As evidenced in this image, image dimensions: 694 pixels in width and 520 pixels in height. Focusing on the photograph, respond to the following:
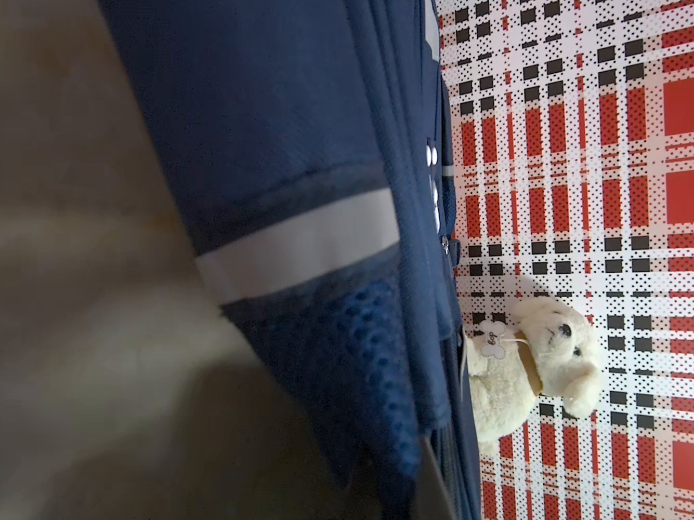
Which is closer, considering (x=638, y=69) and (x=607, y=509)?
(x=638, y=69)

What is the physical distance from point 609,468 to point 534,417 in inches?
4.86

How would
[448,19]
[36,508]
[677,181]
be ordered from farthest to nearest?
[448,19] → [677,181] → [36,508]

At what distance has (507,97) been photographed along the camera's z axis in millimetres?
528

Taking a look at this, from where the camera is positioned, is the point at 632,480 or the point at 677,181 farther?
the point at 632,480

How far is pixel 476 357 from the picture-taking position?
0.465 meters

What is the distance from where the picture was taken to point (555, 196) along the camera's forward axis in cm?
50.5

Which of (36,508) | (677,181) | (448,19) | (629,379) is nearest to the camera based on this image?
(36,508)

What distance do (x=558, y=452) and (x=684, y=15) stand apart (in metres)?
0.620

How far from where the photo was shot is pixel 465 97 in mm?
562

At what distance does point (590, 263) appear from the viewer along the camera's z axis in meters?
0.488

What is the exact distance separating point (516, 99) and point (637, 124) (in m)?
0.170

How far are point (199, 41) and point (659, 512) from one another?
0.749m

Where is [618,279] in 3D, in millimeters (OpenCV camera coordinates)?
(403, 27, 471)

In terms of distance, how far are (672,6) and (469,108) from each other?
0.930 ft

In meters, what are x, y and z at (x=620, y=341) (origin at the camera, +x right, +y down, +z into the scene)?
(0.410, 0.114, 0.476)

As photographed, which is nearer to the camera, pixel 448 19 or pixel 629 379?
pixel 629 379

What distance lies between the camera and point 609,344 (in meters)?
0.484

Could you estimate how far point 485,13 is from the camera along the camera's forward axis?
53.4 cm

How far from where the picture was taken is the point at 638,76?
43.8cm

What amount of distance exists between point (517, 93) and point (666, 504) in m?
0.623

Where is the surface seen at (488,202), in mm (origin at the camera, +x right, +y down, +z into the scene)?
(239, -90, 558)

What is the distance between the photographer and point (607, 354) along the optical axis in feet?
1.597
